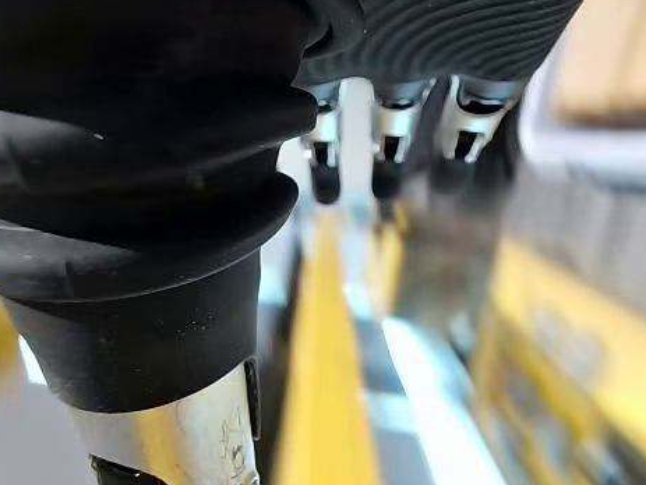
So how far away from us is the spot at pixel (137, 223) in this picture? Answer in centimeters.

The depth is 6.2 centimeters.

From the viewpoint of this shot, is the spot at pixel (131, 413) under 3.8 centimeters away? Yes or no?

No.

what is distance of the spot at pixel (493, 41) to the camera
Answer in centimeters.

Looks like 9.1 centimeters.

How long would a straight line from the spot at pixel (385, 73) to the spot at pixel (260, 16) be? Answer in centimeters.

My estimate is 5.0 centimeters.

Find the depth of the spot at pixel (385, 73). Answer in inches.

It's about 4.1 inches away.

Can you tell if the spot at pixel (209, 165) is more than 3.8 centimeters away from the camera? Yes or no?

Yes.

